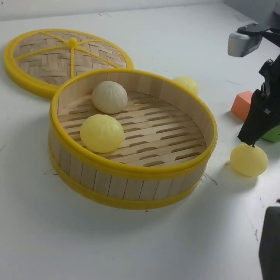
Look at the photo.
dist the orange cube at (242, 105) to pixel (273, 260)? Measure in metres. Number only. 0.56
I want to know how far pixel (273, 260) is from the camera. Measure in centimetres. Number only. 10
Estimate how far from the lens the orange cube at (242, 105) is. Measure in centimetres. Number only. 63
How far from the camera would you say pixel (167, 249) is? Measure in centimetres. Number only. 40
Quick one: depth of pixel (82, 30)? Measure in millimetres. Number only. 813
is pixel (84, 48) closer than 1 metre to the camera Yes.
